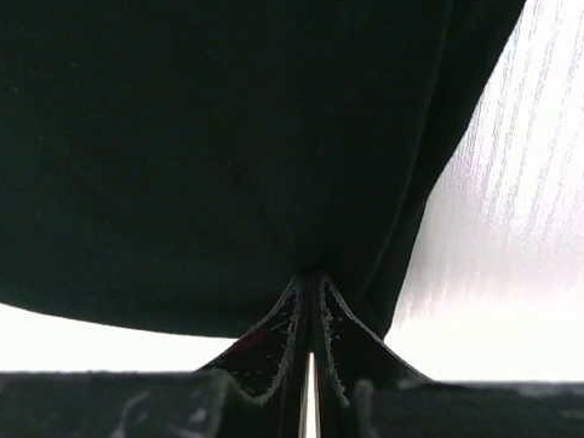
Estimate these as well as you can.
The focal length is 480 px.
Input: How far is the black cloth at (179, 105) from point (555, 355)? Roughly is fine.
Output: 14 cm.
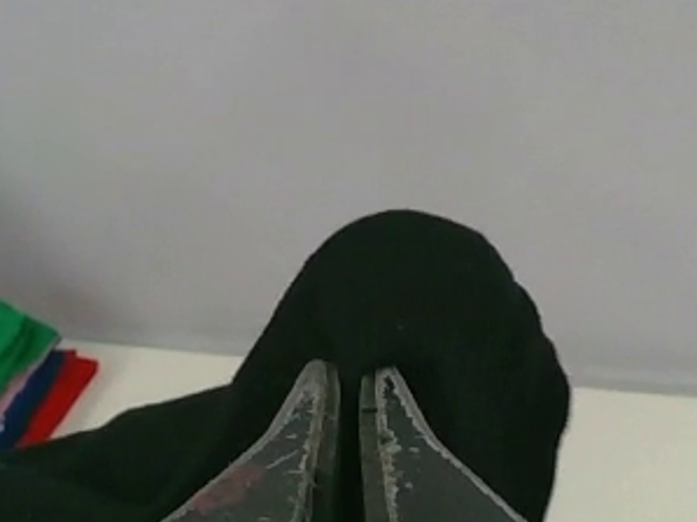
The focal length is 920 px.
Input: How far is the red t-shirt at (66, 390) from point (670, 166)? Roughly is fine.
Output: 63 cm.
